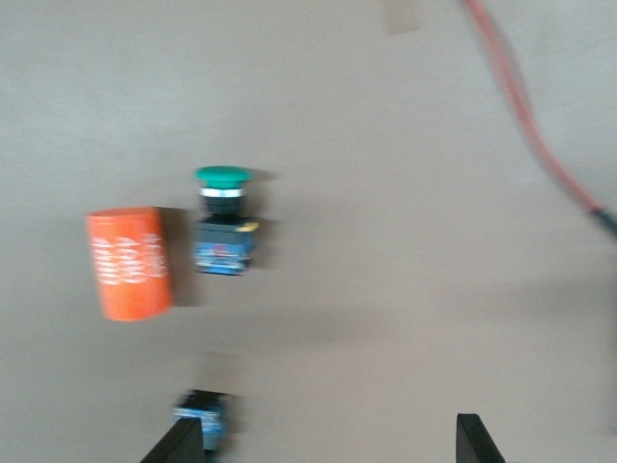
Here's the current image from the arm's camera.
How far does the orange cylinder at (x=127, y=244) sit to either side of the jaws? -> Approximately 0.158 m left.
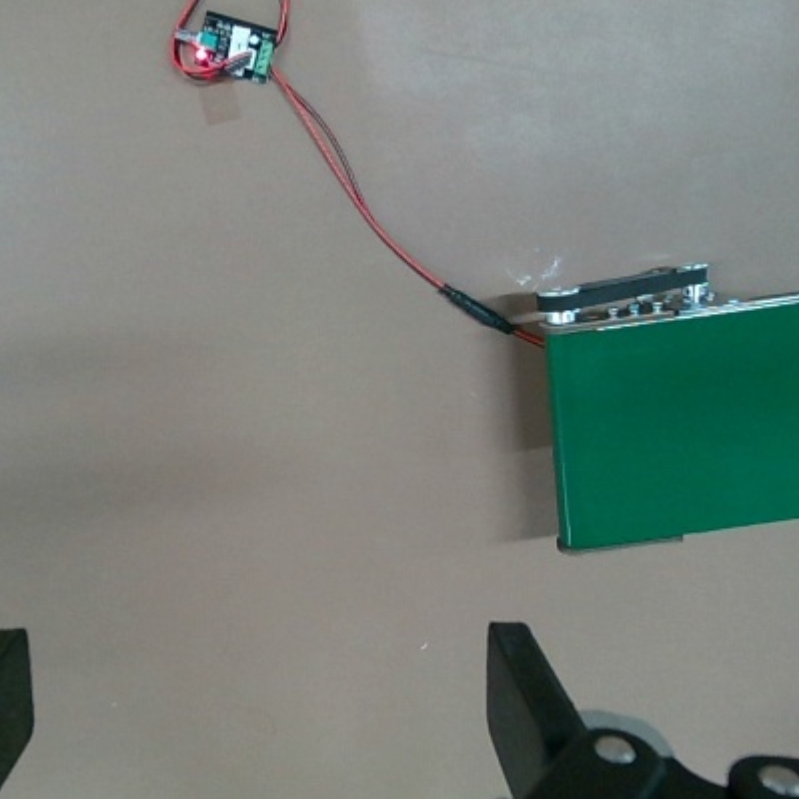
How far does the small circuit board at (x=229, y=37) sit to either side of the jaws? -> Approximately 0.045 m left.
